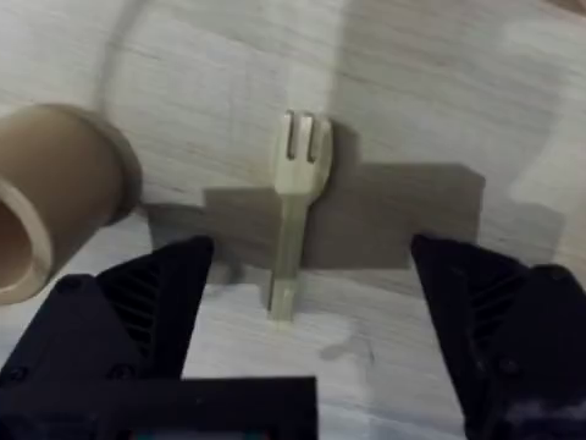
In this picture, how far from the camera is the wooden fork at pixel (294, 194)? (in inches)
7.5 inches
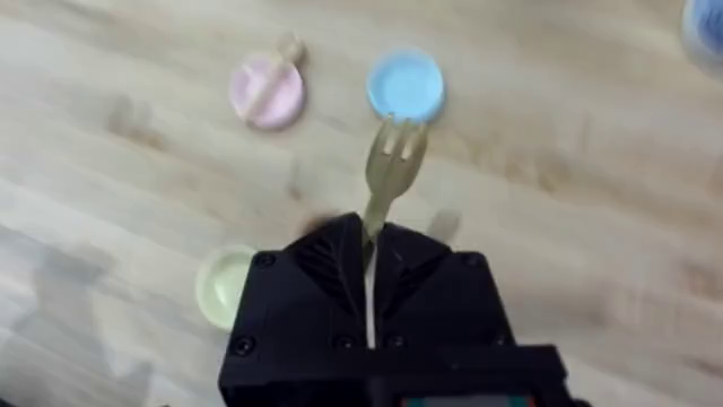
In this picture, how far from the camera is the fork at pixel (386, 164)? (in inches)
7.5 inches
